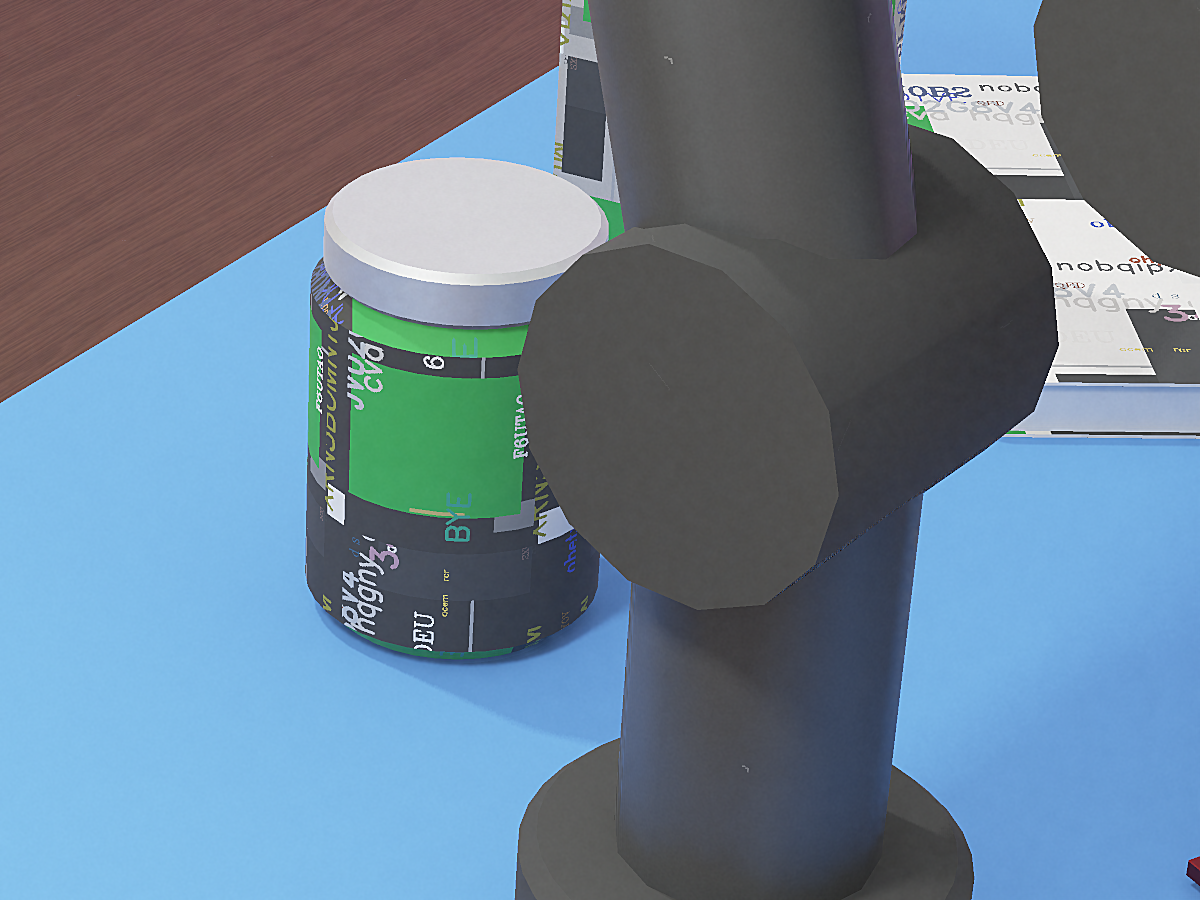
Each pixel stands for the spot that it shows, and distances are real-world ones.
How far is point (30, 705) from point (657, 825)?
0.194 m

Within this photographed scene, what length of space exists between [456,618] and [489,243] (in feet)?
0.318

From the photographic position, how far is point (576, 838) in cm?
78.1

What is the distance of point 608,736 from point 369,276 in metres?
0.129

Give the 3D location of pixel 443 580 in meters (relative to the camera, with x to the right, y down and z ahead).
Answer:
(-0.039, 0.033, 0.888)

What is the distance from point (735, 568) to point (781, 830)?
0.076m

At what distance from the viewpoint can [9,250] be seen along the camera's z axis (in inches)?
121.75

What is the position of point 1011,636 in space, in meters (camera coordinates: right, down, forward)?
(0.108, 0.049, 0.931)

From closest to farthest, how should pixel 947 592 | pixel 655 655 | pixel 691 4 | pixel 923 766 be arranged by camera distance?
pixel 691 4, pixel 655 655, pixel 923 766, pixel 947 592

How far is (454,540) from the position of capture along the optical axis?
2.893ft

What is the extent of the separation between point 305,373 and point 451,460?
174 mm

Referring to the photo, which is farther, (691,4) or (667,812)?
(667,812)

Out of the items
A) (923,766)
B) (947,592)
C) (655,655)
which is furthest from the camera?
(947,592)

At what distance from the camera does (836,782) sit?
2.452 feet

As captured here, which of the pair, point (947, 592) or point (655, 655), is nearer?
point (655, 655)

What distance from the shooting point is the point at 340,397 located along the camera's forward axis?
87.7 cm

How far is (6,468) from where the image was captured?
978 mm

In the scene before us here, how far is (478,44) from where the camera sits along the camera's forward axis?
3.552 meters

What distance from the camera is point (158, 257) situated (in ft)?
10.160

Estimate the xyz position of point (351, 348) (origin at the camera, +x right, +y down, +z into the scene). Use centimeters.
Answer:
(-6.1, -2.5, 86.7)

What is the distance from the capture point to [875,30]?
27.07 inches

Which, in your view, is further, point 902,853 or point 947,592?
point 947,592

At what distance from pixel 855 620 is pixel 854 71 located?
11.7 centimetres
